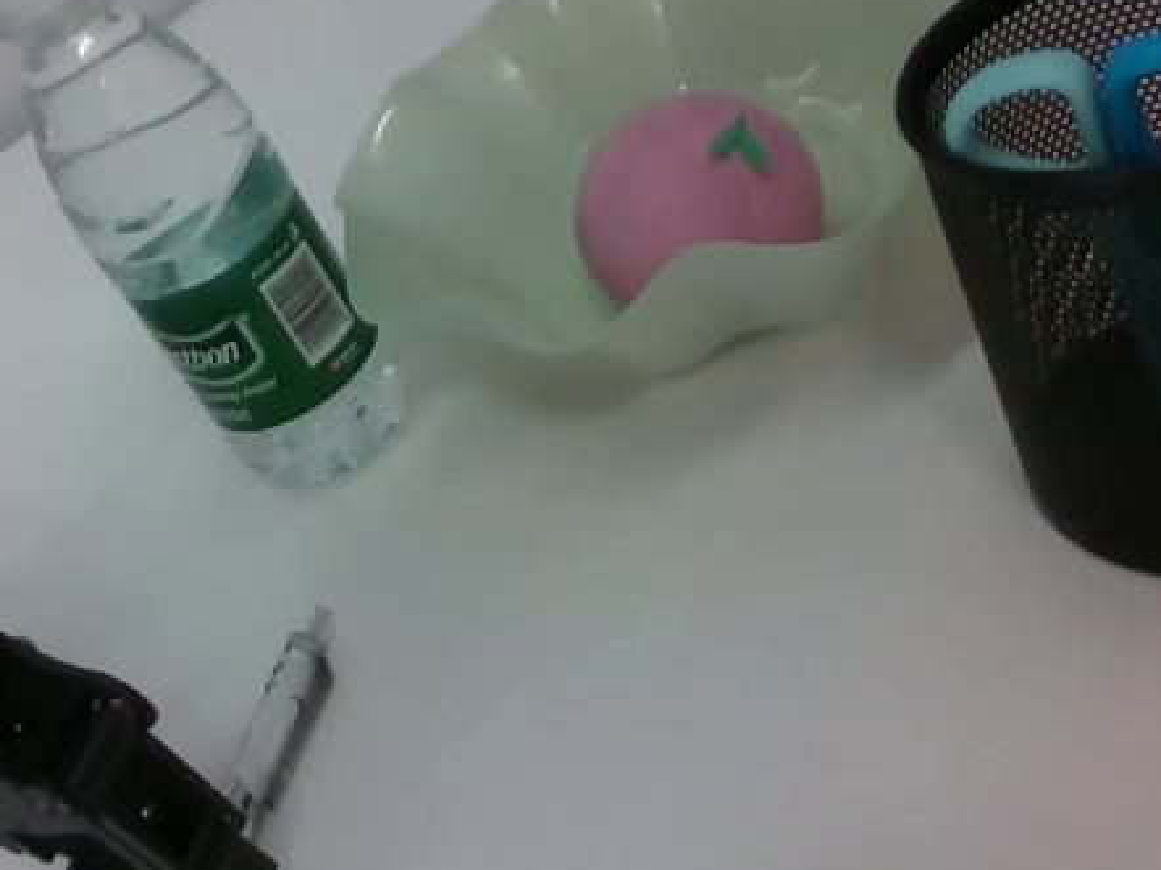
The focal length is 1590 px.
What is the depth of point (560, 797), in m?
0.35
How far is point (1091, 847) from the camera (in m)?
0.29
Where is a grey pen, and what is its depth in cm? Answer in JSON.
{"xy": [303, 679], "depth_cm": 40.9}
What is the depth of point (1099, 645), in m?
0.32
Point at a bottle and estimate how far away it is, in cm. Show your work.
Location: (179, 195)
Endpoints: (93, 257), (267, 140)
Span in pixels = √((267 − 93)² + (257 − 140)²) = 210 px
Physical span ≈ 5.8 cm
Distance = focal length × physical span / span in pixels = 1590 × 5.8 / 210 = 43.9 cm
